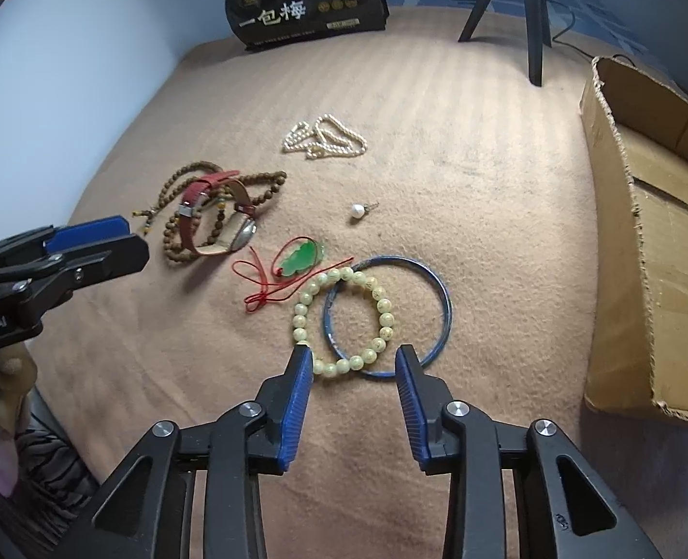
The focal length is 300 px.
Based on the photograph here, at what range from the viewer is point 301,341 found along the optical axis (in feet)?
0.545

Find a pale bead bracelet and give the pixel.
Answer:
[343,320]

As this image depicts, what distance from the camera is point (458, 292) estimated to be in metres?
0.155

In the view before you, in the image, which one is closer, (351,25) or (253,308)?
(253,308)

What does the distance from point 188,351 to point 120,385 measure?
0.332 ft

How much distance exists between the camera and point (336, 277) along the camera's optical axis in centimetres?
17.1

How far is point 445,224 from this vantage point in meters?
0.171

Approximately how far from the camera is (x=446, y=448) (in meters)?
0.066

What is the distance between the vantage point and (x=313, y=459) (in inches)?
5.60

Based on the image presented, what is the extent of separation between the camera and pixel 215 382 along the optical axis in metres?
0.173

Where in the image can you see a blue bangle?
[440, 289]

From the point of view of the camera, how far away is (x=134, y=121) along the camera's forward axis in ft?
1.372

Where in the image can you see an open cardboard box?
[669,226]

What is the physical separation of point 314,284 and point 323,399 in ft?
0.218

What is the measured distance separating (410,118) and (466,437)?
230 mm

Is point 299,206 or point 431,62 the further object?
point 431,62

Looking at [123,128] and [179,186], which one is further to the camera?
[123,128]

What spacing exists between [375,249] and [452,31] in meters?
0.344

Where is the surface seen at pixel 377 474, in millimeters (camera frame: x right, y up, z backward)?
(17, -102, -131)

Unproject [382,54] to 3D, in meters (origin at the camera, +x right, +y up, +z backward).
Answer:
(0.042, 0.261, -0.271)
